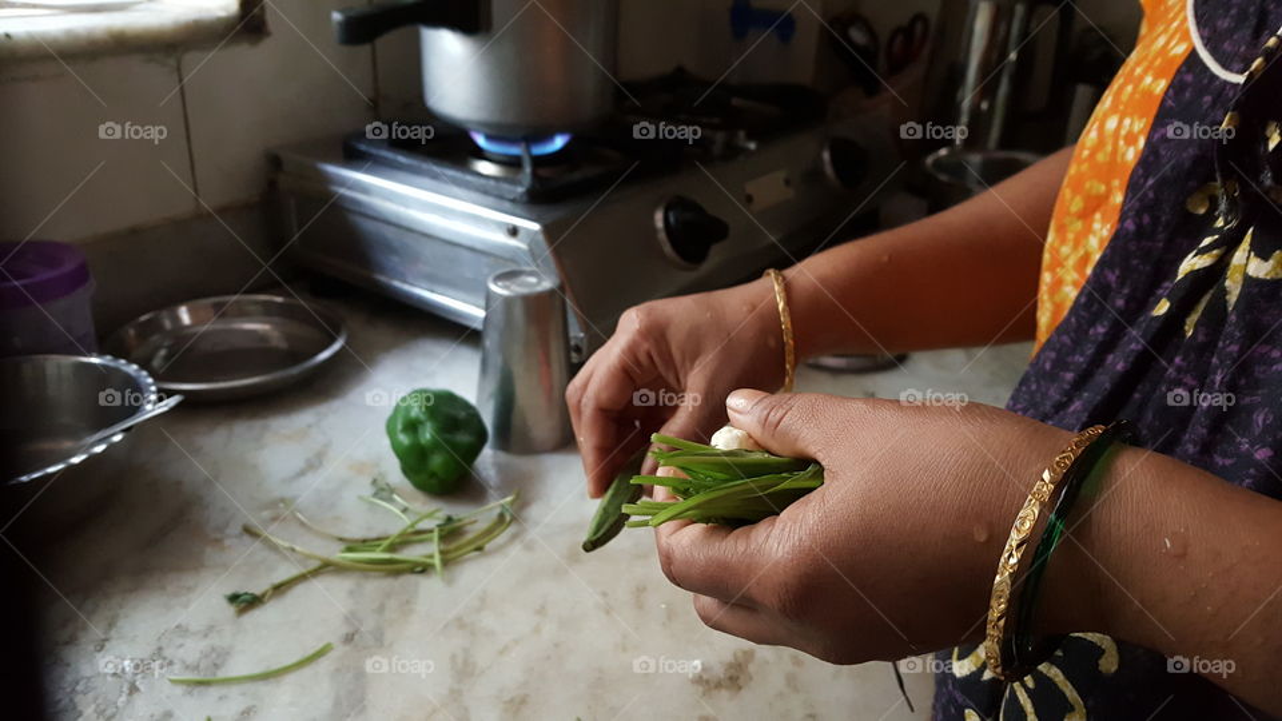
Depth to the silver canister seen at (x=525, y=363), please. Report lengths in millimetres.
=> 725
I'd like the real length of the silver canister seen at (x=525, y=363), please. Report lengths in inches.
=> 3.9
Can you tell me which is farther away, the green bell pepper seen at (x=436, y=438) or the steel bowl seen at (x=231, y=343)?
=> steel bowl
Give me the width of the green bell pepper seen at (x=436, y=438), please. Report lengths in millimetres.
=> 54
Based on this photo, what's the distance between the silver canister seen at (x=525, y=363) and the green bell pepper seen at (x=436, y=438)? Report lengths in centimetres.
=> 7.0
